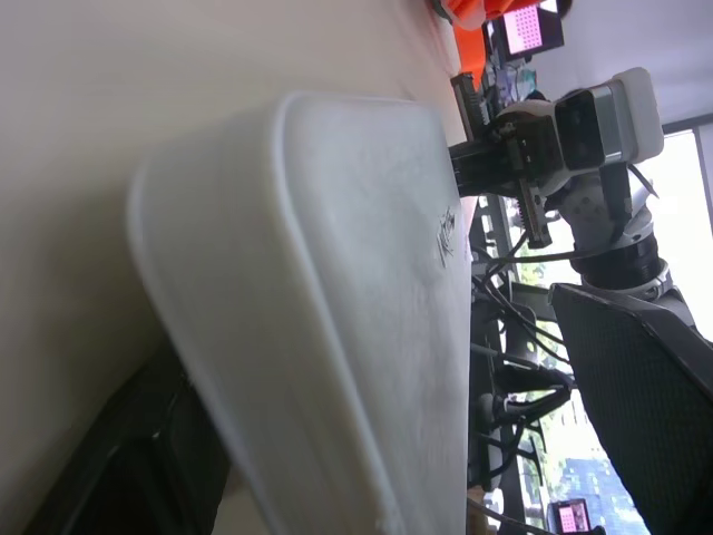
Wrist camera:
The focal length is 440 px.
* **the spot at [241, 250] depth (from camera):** 54 mm
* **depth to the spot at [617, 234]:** 294 mm
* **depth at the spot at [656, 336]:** 66 mm
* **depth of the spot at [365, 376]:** 62 mm
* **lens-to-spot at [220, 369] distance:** 58 mm
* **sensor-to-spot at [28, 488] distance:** 62 mm
